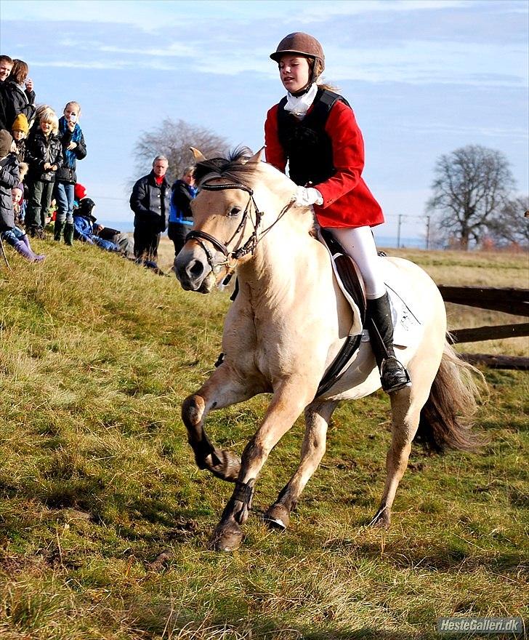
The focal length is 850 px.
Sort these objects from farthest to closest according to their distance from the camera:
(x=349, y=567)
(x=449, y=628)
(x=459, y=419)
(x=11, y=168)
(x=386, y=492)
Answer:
(x=11, y=168) > (x=459, y=419) > (x=386, y=492) > (x=349, y=567) > (x=449, y=628)

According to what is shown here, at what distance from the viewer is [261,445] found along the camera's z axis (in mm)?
4891

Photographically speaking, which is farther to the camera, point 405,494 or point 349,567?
point 405,494

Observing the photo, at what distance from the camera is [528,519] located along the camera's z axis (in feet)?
21.6

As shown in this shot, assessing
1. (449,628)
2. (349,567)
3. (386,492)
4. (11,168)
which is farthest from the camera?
(11,168)

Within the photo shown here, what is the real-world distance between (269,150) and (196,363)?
12.8 ft

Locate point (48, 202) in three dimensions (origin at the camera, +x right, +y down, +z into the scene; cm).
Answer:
(-307, -167, 1199)

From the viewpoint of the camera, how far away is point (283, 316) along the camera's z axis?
199 inches

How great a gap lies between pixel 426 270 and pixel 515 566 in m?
23.3

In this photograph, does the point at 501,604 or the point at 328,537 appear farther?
the point at 328,537

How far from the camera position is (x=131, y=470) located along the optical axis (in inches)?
248

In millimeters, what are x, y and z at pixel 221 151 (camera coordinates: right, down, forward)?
(-261, -1031, 5180)

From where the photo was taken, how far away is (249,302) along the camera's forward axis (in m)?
5.15

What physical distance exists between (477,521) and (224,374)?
250 cm

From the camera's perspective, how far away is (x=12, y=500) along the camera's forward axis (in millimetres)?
5453

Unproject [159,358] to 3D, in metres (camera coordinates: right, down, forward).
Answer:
(-1.11, 0.41, 8.95)

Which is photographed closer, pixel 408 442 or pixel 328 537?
pixel 328 537

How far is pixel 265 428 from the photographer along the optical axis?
16.1ft

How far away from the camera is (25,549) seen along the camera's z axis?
478 cm

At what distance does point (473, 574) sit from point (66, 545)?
2.38 m

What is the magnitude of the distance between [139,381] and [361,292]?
10.8 feet

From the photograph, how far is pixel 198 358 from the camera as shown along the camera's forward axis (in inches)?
367

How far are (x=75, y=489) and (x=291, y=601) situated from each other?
2.24 meters
